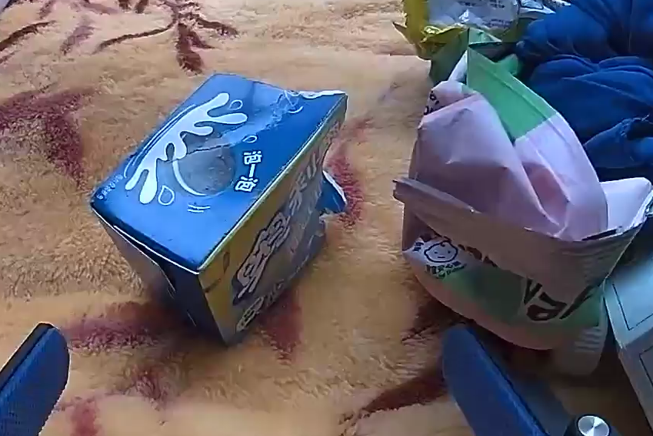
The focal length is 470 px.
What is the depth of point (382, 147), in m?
0.217
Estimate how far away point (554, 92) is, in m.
0.138
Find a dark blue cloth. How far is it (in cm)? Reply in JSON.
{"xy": [624, 85], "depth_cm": 11.8}
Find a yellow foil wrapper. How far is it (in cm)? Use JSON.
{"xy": [455, 8], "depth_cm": 20.4}
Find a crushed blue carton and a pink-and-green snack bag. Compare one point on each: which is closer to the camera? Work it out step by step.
Crushed blue carton: pixel (228, 200), depth ≈ 13.5 cm
Pink-and-green snack bag: pixel (509, 223), depth ≈ 8.5 cm
Depths: 8.5 < 13.5
Answer: pink-and-green snack bag
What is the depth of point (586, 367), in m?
0.121
